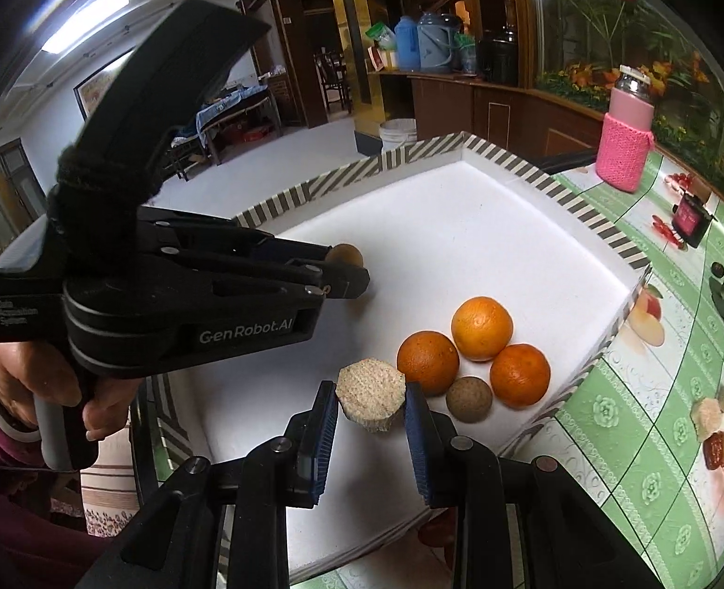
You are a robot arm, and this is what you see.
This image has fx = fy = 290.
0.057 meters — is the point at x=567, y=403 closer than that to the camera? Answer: no
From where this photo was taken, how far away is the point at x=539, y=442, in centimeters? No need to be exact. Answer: roughly 12 centimeters
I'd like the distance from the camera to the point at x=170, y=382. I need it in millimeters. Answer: roughly 142 millimeters
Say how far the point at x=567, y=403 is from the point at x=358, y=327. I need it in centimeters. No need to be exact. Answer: roughly 14 centimeters
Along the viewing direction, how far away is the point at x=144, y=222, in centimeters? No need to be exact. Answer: roughly 10 centimeters
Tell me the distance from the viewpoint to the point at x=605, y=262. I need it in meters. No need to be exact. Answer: roughly 0.18 meters
